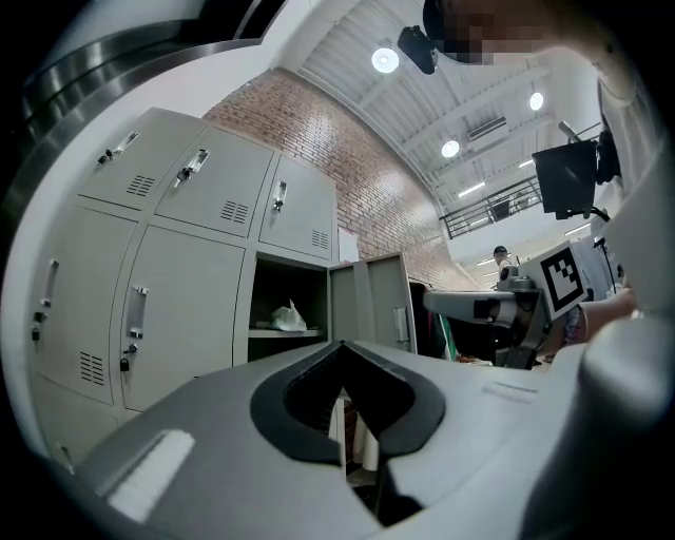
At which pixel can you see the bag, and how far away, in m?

287,317, 0.46 metres

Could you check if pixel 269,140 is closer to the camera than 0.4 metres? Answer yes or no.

No

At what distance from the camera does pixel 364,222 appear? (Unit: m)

Roughly 1.54 metres

